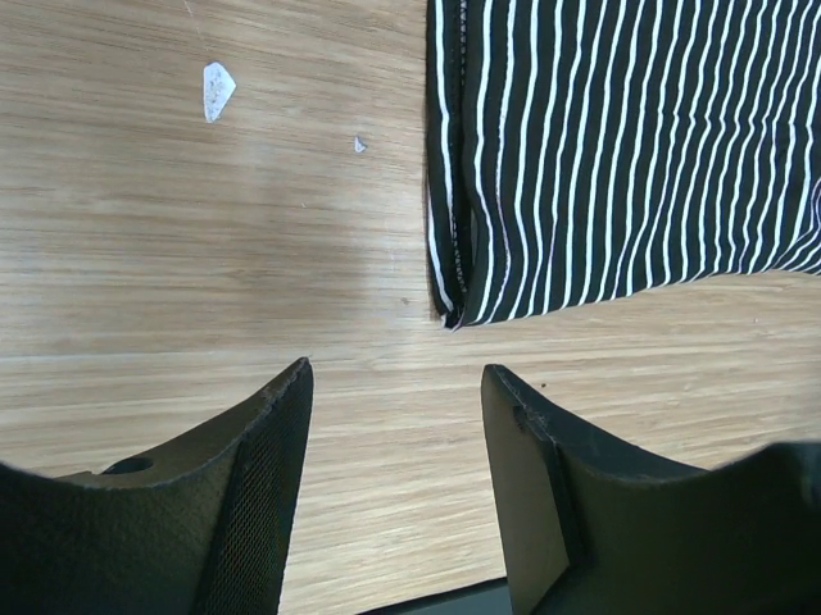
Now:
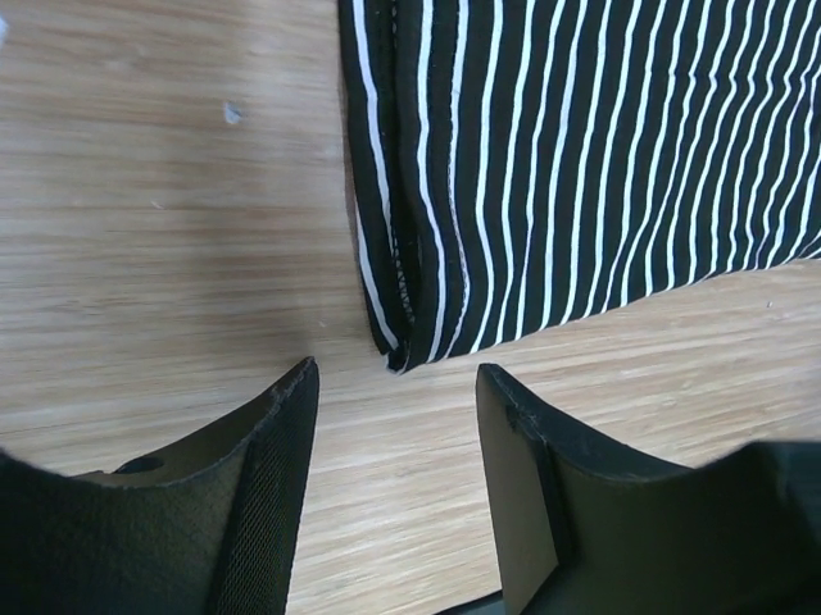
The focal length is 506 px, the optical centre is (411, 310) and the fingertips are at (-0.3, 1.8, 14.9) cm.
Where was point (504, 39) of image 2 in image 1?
[538, 82]
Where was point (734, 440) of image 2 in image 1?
[734, 446]
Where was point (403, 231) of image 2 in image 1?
[461, 217]
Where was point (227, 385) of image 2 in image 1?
[333, 345]
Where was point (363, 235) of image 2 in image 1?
[432, 218]
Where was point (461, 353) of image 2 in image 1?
[502, 319]
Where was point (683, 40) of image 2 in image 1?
[667, 88]
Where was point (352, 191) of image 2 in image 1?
[426, 186]
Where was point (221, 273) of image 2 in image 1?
[338, 258]
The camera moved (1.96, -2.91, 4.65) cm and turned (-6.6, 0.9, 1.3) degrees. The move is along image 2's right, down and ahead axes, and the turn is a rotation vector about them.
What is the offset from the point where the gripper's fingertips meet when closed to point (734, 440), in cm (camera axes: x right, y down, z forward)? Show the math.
In image 1: (734, 446)
Lens distortion: small
With the camera's turn undone = (734, 446) rotated by (6.6, -0.9, -1.3) degrees = (718, 377)
Shift in y = 377 - 440 = -63 px
Pixels from centre = 377 - 310 = 67 px
Depth = (focal length * move down - pixels from centre * move ahead) / shift = (506 * (-2.91) - 67 * 4.65) / (-63) = (-1472.46 - 311.55) / (-63) = -1784.01 / (-63) = 28.3 cm
Right of the camera ≈ 18.3 cm
Down from the camera ≈ 7.4 cm
Offset = (right, down, depth) - fingertips = (18.3, 7.4, 28.3) - (-0.3, 1.8, 14.9) = (18.6, 5.6, 13.4) cm
Between the fingers? no
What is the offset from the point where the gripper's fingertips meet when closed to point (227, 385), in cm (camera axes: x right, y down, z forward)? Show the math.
In image 1: (333, 345)
Lens distortion: small
With the camera's turn undone = (333, 345) rotated by (6.6, -0.9, -1.3) degrees = (325, 289)
Shift in x = 325 - 227 = 98 px
Pixels from centre = 325 - 411 = -86 px
Depth = (focal length * move right - pixels from centre * move ahead) / shift = (506 * 1.96 - (-86) * 4.65) / 98 = (991.76 - (-399.9)) / 98 = 1391.66 / 98 = 14.2 cm
Right of the camera = (x - centre x) * depth / focal length = (227 - 411) * 14.2 / 506 = -5.2 cm
Down from the camera = (y - centre y) * depth / focal length = (385 - 310) * 14.2 / 506 = 2.1 cm
Offset = (right, down, depth) - fingertips = (-5.2, 2.1, 14.2) - (-0.3, 1.8, 14.9) = (-4.9, 0.3, -0.7) cm
Between the fingers? maybe
